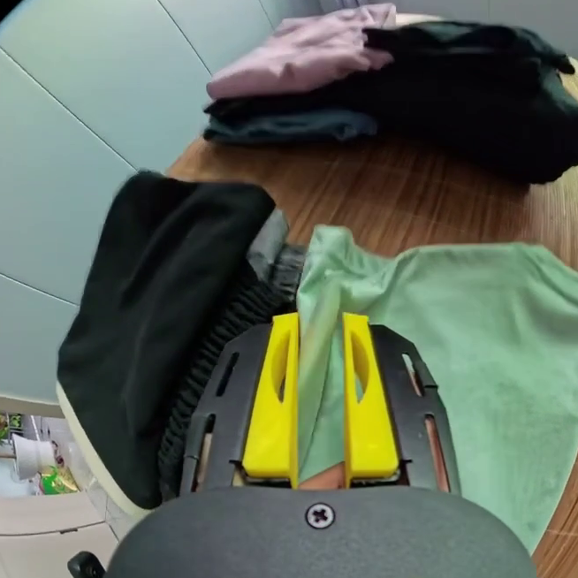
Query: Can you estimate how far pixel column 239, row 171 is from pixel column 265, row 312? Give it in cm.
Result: 32.9
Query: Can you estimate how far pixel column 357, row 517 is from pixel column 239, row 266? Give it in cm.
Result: 19.3
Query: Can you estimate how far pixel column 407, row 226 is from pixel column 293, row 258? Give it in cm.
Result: 14.0
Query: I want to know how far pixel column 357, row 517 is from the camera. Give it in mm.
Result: 35
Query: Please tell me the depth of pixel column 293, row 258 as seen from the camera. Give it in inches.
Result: 10.9
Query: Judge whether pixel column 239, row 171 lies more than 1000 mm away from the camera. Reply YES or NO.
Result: NO
